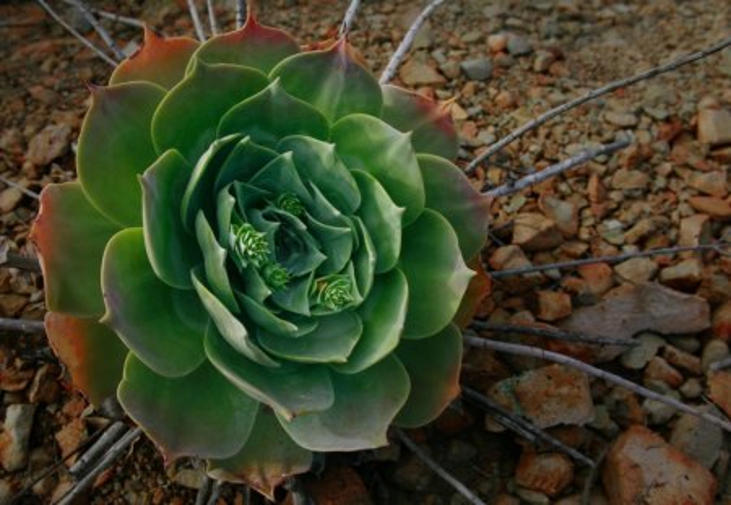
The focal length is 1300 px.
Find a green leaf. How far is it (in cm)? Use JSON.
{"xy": [150, 309], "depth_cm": 41.3}
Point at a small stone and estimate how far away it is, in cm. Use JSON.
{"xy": [545, 473], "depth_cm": 50.7}
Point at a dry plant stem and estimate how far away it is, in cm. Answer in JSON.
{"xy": [554, 333], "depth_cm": 50.7}
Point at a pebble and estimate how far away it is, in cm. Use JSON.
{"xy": [49, 145], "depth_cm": 58.2}
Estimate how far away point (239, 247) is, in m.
0.419
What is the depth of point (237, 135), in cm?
42.2
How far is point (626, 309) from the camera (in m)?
0.557
